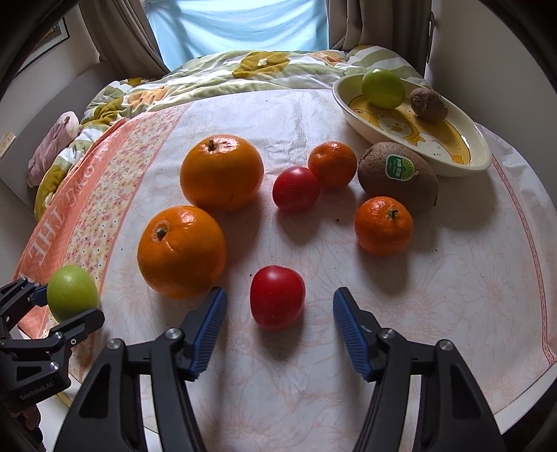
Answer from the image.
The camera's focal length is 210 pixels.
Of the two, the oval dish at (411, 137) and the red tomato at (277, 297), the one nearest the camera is the red tomato.
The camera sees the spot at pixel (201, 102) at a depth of 0.27 meters.
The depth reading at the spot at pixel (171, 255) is 0.10 meters.
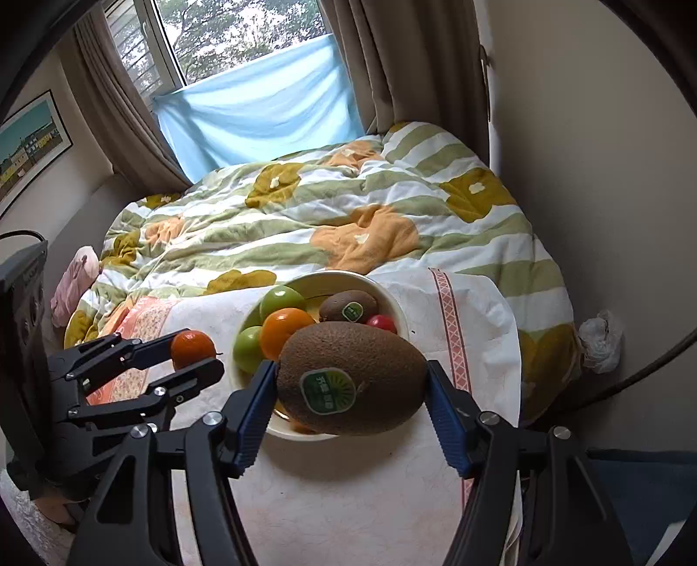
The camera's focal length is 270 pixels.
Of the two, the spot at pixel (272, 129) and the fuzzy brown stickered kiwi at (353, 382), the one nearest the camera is the fuzzy brown stickered kiwi at (353, 382).
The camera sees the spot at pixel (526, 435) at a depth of 0.07 meters.
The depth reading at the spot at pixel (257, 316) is 0.32 meters.
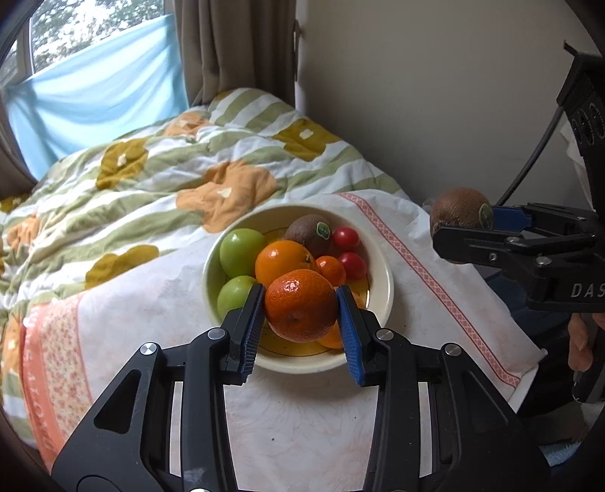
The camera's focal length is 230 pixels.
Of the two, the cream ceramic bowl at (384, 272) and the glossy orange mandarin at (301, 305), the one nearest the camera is the glossy orange mandarin.
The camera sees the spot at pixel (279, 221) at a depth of 0.29 meters.
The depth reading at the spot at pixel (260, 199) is 0.61 meters.
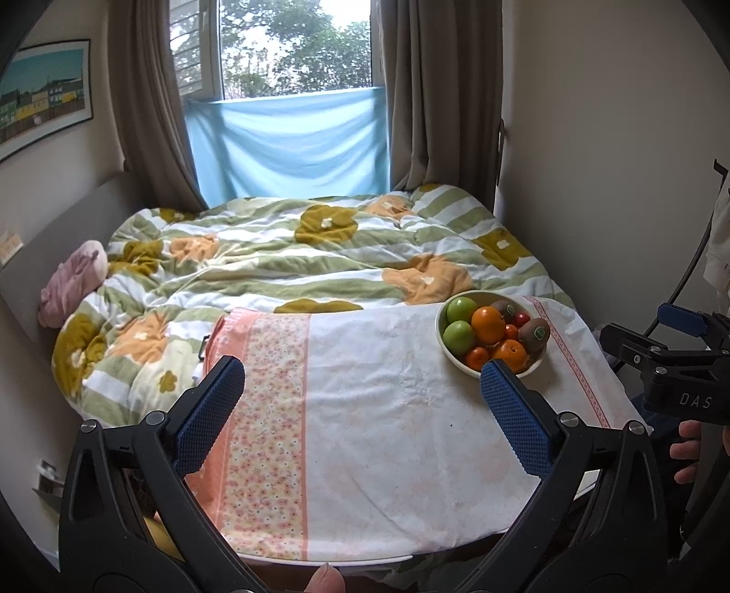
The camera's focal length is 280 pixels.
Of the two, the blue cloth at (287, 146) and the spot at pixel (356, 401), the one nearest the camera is the spot at pixel (356, 401).
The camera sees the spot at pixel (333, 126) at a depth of 1.39 meters.
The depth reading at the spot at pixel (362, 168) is 1.53 meters.
